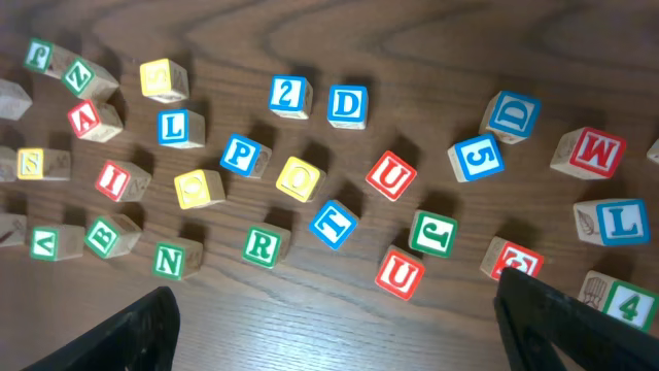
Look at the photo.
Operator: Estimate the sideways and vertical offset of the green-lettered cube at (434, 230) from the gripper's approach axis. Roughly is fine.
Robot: Move 8 cm right and 7 cm down.
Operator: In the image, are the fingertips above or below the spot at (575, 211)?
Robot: The fingertips appear below the spot at (575, 211) in the image.
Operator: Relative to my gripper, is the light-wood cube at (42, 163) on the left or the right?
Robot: Left!
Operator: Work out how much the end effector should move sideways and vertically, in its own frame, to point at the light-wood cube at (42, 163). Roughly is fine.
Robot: It's 28 cm left and 5 cm down in the gripper's frame.
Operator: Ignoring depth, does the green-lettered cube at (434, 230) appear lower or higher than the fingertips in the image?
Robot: The green-lettered cube at (434, 230) is higher in the image.
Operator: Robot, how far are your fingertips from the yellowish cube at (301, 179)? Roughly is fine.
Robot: That's about 19 cm.
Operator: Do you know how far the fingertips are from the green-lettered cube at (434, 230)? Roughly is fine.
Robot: Approximately 18 cm.
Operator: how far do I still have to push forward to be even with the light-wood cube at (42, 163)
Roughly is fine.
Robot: 23 cm along the approach axis.
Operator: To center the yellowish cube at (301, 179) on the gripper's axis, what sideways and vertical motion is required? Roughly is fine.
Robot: To center the yellowish cube at (301, 179) on the tool axis, the gripper moves 2 cm left and 4 cm down.
